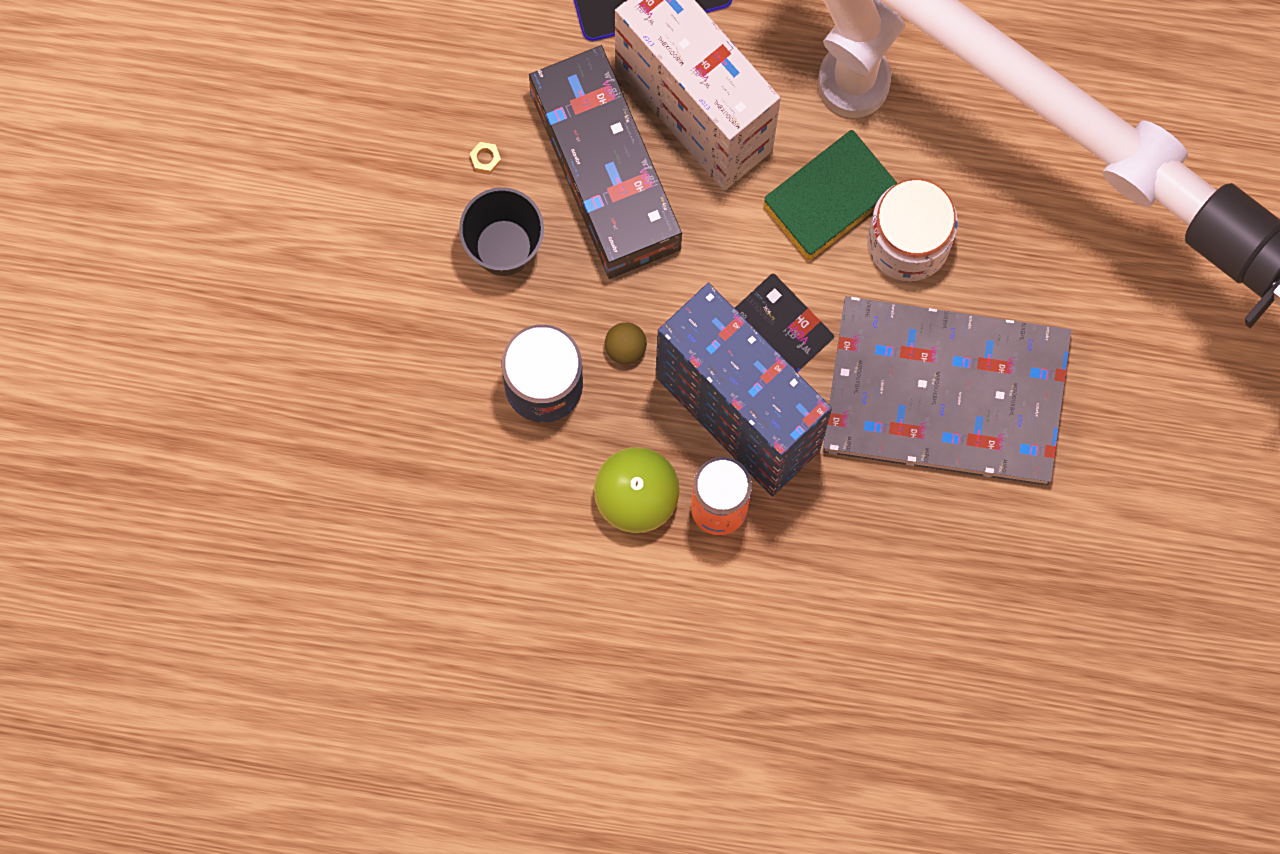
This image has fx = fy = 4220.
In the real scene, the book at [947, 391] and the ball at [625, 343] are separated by 1ft, point to point.
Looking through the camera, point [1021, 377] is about 13ft away.
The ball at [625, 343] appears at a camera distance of 13ft.
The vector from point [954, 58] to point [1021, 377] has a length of 1ft.
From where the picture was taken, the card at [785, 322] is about 13ft away.
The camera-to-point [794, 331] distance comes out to 13ft.
